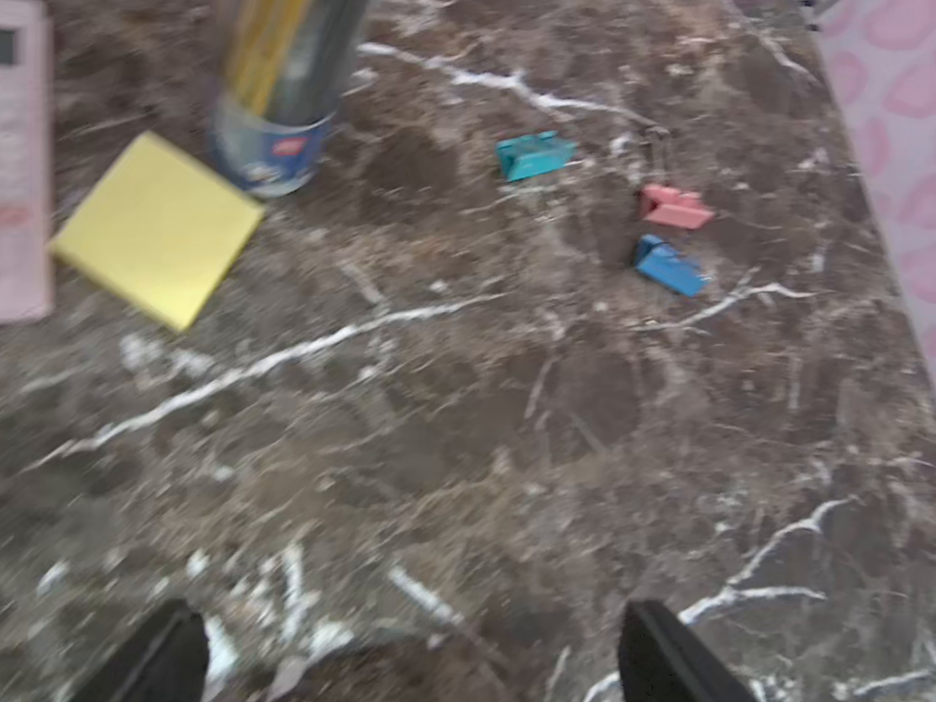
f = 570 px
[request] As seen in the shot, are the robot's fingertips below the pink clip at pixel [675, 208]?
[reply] yes
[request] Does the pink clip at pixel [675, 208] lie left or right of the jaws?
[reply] right
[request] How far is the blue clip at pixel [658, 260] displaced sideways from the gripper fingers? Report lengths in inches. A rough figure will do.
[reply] right by 7 inches
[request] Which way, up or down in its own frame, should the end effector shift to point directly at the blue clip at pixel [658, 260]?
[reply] down
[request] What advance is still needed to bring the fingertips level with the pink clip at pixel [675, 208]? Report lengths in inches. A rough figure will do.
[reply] 14 inches
